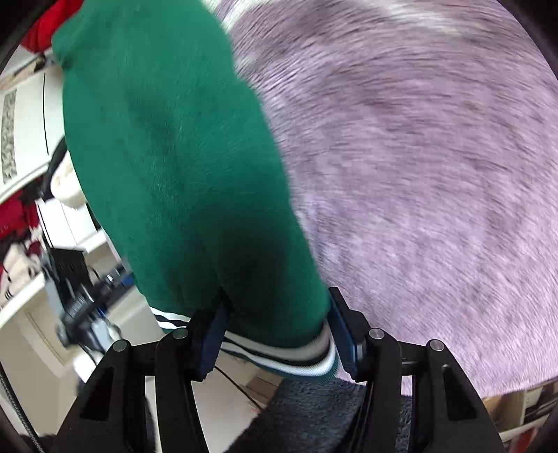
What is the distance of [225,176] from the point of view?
0.286ft

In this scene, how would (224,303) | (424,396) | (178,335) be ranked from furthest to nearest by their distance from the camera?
(224,303) → (178,335) → (424,396)

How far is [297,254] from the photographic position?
97 mm

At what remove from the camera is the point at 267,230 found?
9.3 centimetres

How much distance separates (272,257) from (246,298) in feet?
0.09

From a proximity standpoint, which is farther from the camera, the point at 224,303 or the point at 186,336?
the point at 224,303

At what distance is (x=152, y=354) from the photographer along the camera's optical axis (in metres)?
0.07

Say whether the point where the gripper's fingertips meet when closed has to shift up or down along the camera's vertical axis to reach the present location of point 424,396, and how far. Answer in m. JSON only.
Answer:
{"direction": "down", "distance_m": 0.020}

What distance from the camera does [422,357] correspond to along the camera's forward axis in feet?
0.21

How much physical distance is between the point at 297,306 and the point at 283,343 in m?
0.03

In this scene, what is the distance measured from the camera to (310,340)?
10.6 centimetres

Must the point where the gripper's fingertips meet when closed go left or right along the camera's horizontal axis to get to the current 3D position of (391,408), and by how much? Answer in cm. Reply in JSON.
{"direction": "right", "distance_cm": 3.3}

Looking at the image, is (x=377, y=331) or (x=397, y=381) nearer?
(x=397, y=381)

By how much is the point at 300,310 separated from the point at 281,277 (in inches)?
0.79

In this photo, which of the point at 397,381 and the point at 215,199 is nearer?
the point at 397,381

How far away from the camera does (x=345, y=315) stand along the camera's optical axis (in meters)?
0.09

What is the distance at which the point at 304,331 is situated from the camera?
10.4cm

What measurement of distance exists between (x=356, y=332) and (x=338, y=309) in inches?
0.69

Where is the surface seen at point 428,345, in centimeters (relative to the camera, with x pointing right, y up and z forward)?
(6.3, -4.5, 6.6)

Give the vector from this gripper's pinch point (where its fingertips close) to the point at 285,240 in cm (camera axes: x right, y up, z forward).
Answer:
(0.2, 3.5, -3.4)

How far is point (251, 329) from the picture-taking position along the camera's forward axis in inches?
4.47

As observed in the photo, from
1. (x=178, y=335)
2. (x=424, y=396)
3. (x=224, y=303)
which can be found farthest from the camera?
(x=224, y=303)

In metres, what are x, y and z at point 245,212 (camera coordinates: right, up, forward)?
(-0.014, 0.011, 0.091)

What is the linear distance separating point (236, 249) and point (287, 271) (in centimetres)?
2.5

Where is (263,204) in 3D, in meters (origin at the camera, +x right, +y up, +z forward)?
(-0.006, 0.014, 0.091)

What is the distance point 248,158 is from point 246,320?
83 millimetres

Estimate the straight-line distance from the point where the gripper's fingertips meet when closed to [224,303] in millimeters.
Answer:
37
